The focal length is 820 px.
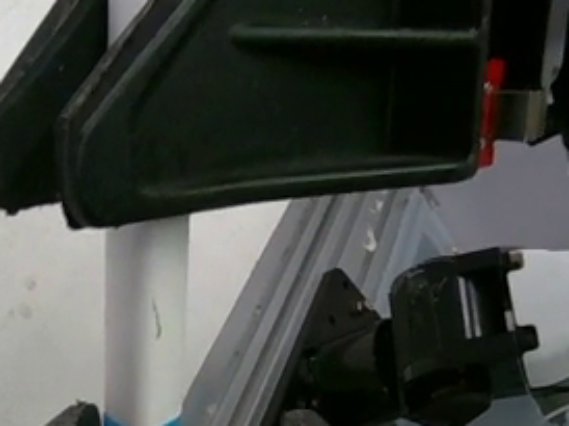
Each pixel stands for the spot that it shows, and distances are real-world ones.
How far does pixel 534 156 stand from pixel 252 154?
2.101ft

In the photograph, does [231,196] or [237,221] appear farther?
[237,221]

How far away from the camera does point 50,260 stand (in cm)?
41.3

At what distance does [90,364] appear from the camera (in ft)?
1.325

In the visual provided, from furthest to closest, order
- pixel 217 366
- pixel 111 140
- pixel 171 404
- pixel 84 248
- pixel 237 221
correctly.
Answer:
pixel 237 221 → pixel 217 366 → pixel 84 248 → pixel 171 404 → pixel 111 140

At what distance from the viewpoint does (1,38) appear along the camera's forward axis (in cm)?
45.3

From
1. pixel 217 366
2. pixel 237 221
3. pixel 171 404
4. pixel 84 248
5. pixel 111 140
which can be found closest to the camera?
pixel 111 140

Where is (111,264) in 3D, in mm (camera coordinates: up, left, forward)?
(-8, 26, 121)

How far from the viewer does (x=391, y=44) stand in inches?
5.54

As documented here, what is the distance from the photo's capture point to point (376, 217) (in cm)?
69.5

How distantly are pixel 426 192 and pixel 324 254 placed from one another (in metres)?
0.199

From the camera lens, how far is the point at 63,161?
101 mm

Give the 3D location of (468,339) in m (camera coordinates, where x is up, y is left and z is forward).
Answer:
(-0.067, -0.096, 0.431)

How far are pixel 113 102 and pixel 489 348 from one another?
35.6 centimetres

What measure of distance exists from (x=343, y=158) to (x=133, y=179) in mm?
46

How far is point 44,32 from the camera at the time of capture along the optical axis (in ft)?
0.397

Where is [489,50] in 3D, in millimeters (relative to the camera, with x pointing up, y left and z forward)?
(30, -38, 161)

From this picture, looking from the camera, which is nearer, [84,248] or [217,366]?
[84,248]

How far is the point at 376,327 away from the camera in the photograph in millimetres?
493

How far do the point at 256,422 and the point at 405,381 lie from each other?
9.5cm

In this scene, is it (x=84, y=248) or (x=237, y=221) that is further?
(x=237, y=221)

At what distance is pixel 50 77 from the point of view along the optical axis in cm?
11.8

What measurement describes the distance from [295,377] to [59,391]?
177 millimetres
